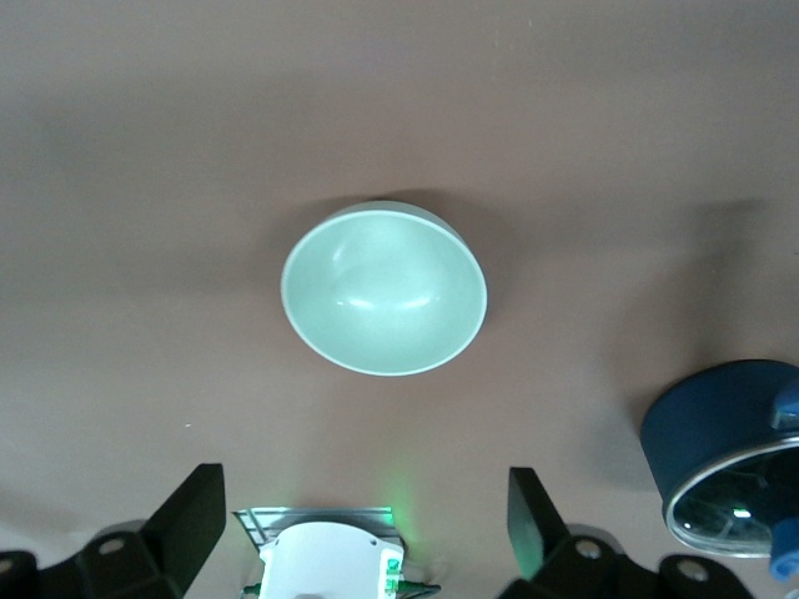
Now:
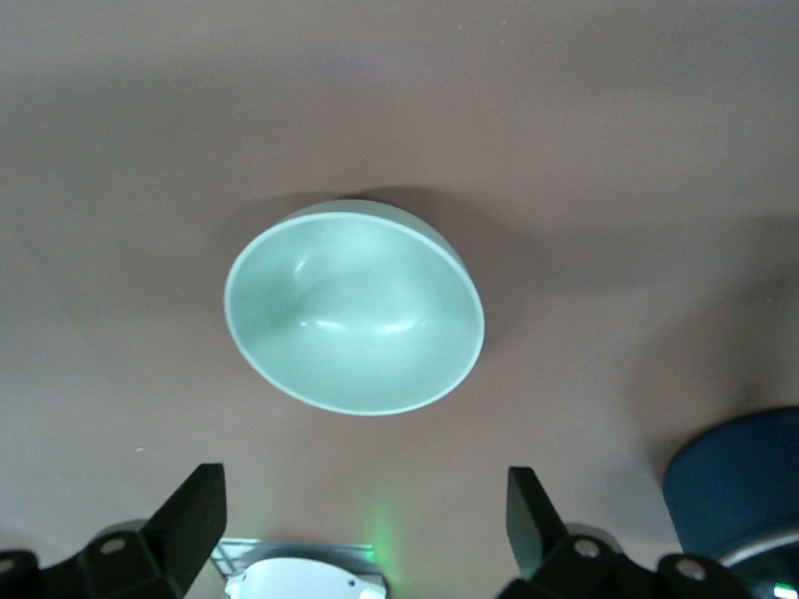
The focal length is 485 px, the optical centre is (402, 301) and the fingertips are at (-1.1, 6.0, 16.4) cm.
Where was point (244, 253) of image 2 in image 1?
[296, 248]
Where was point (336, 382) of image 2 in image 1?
[366, 349]
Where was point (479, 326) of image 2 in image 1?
[483, 298]
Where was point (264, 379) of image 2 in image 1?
[309, 349]
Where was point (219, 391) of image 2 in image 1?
[261, 368]
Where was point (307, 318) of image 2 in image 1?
[342, 299]
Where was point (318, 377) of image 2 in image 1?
[352, 346]
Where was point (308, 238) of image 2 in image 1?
[343, 234]
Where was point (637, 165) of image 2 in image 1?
[603, 161]
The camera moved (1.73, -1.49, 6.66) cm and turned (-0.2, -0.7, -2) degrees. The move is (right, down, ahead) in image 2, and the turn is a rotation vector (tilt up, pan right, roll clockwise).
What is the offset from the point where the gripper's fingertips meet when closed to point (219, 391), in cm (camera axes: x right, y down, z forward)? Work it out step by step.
Match in image 1: (261, 368)
Lens distortion: small
Without the rotation = (261, 368) rotated by (0.2, 0.7, 2) degrees = (265, 361)
Shift in x = 265 - 219 = 46 px
Pixels from centre = 265 - 402 = -137 px
Depth = (focal length * move right - pixels from centre * move ahead) / shift = (485 * 1.73 - (-137) * 6.66) / 46 = (839.05 - (-912.42)) / 46 = 1751.47 / 46 = 38.1 cm
Right of the camera: about -14.5 cm
Down from the camera: about 7.1 cm
Offset = (right, down, depth) - fingertips = (-14.5, 7.1, 38.1) - (-1.1, 6.0, 16.4) = (-13.4, 1.1, 21.7) cm
Between the fingers? no
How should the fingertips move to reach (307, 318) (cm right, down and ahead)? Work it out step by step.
Match in image 1: (342, 299)
Lens distortion: small
Without the rotation = (342, 299) rotated by (0.2, 0.7, 2) degrees = (348, 295)
Shift in x = 348 - 307 = 41 px
Pixels from centre = 348 - 402 = -54 px
Depth = (focal length * move right - pixels from centre * move ahead) / shift = (485 * 1.73 - (-54) * 6.66) / 41 = (839.05 - (-359.64)) / 41 = 1198.69 / 41 = 29.2 cm
Right of the camera = (x - centre x) * depth / focal length = (307 - 402) * 29.2 / 485 = -5.7 cm
Down from the camera = (y - centre y) * depth / focal length = (318 - 301) * 29.2 / 485 = 1.0 cm
Offset = (right, down, depth) - fingertips = (-5.7, 1.0, 29.2) - (-1.1, 6.0, 16.4) = (-4.6, -5.0, 12.8) cm
Between the fingers? no
